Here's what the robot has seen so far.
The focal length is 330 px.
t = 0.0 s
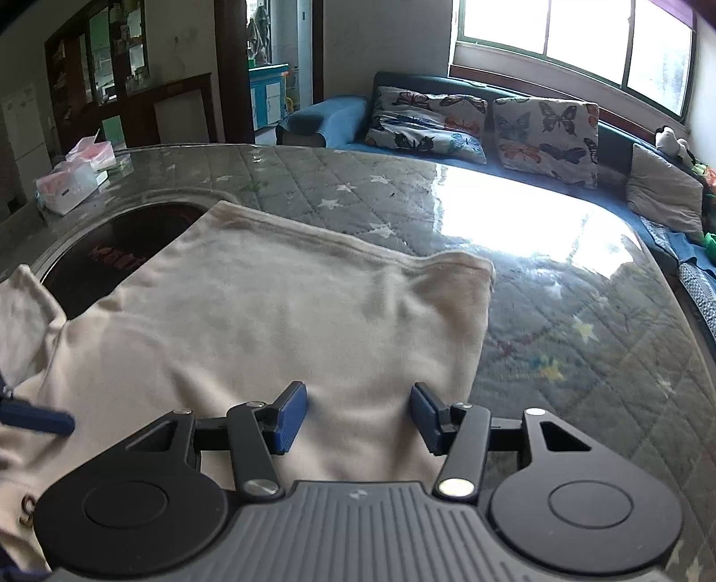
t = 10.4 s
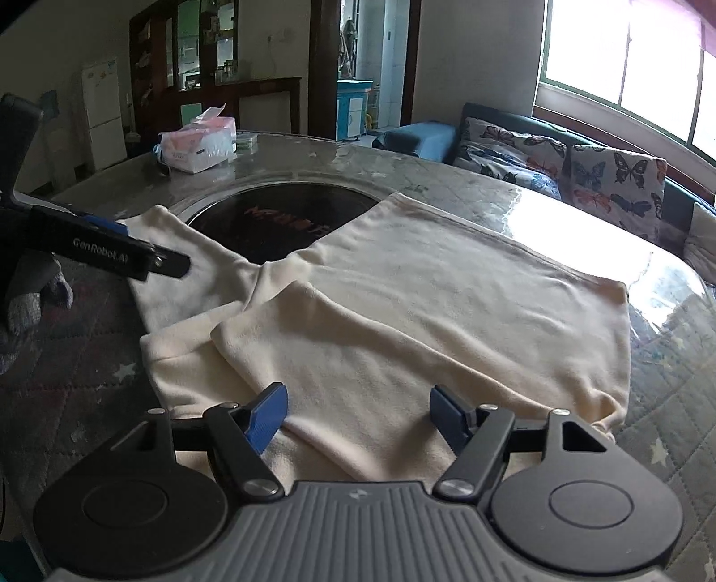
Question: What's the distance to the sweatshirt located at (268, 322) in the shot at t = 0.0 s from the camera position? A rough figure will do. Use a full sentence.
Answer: Seen from the camera, the sweatshirt located at (268, 322) in the shot at t = 0.0 s lies at a depth of 0.20 meters.

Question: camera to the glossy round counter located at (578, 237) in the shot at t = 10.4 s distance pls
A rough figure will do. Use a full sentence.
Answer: The camera is separated from the glossy round counter located at (578, 237) in the shot at t = 10.4 s by 0.36 meters.

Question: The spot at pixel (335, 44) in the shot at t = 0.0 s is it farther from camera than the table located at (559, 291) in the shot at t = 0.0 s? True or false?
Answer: True

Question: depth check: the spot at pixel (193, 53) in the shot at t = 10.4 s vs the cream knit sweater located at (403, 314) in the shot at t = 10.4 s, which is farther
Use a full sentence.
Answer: Ranking the spot at pixel (193, 53) in the shot at t = 10.4 s and the cream knit sweater located at (403, 314) in the shot at t = 10.4 s by depth, the farther comes out as the spot at pixel (193, 53) in the shot at t = 10.4 s.

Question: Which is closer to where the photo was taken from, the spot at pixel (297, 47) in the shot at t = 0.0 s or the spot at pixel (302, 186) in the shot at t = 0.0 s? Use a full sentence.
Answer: Of the spot at pixel (297, 47) in the shot at t = 0.0 s and the spot at pixel (302, 186) in the shot at t = 0.0 s, the camera is closer to the spot at pixel (302, 186) in the shot at t = 0.0 s.

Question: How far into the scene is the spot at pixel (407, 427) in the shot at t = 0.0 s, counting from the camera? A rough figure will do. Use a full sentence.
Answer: The camera is separated from the spot at pixel (407, 427) in the shot at t = 0.0 s by 0.15 meters.

